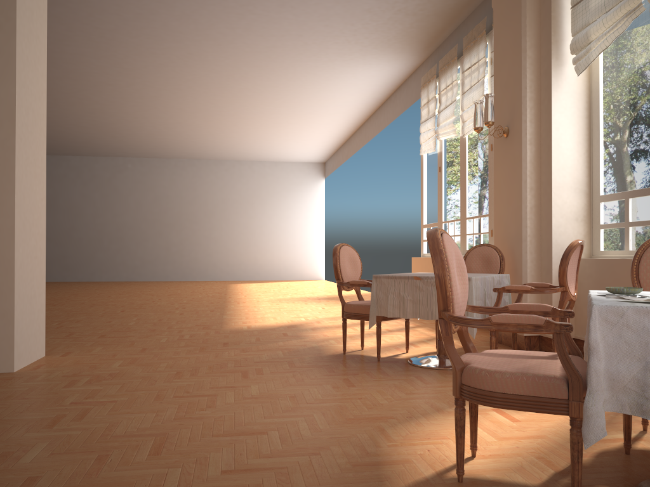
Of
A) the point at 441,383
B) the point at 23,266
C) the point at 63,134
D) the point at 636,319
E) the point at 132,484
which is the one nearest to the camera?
the point at 636,319

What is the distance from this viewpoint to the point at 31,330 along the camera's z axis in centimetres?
428

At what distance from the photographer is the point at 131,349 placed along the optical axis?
16.2 ft

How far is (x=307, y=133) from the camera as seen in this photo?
14.6 m

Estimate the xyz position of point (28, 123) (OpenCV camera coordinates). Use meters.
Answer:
(-2.22, -0.95, 4.21)

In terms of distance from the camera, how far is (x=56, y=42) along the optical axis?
27.5 feet

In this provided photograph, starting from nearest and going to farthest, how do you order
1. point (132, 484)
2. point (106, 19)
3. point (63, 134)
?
point (132, 484), point (106, 19), point (63, 134)

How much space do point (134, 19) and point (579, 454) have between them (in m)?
7.67

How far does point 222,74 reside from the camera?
986 cm

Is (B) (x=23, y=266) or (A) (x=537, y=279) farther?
(A) (x=537, y=279)

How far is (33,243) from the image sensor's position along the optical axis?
4.33 m

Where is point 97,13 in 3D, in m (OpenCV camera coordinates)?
(-2.98, -3.11, 7.38)

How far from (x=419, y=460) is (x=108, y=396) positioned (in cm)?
192

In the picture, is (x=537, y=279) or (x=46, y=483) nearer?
(x=46, y=483)

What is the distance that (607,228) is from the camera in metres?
4.51

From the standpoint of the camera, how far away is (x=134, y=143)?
15925mm

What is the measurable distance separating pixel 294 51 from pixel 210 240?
1072cm

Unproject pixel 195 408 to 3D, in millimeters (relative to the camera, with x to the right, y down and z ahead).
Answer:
(-695, 848, 3012)

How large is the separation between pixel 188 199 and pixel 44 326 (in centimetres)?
1423

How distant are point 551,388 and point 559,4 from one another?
4010mm

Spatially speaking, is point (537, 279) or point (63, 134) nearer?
point (537, 279)

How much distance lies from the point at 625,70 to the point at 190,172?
15.7m

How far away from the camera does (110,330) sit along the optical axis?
20.4ft
